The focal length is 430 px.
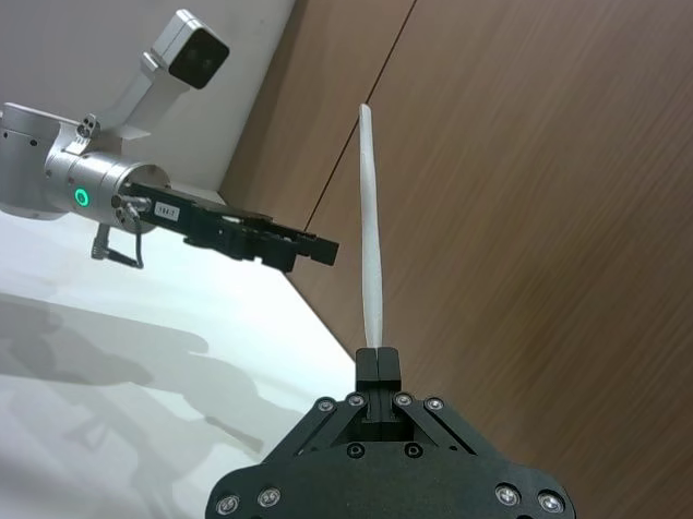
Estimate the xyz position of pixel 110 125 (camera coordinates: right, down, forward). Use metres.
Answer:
(-0.179, -0.102, 0.324)

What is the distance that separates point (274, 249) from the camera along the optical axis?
0.25m

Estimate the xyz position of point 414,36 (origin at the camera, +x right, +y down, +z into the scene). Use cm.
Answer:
(9.9, -32.7, 62.5)

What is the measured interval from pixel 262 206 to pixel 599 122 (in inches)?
24.71

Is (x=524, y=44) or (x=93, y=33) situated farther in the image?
(x=93, y=33)

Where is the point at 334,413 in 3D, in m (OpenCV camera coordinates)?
(-0.004, 0.050, 0.140)

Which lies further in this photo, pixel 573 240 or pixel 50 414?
pixel 573 240

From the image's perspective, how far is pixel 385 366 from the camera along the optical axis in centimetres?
16.0

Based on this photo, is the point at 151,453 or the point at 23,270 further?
the point at 23,270

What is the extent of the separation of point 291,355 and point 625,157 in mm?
438

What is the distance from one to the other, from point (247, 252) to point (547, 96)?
0.39 m

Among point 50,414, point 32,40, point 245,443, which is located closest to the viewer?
point 50,414

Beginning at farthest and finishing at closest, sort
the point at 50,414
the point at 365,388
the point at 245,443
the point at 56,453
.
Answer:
the point at 245,443 → the point at 50,414 → the point at 56,453 → the point at 365,388

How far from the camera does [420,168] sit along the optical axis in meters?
0.59

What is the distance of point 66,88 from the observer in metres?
0.77

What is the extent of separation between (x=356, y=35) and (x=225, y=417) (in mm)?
630

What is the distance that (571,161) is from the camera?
1.445 ft

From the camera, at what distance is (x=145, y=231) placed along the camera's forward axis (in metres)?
0.33

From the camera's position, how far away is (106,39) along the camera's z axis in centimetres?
75.6

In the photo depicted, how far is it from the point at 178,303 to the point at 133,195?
275 millimetres

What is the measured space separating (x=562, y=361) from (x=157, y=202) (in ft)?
1.30

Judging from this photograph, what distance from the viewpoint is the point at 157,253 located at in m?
0.65

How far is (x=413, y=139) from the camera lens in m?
0.60
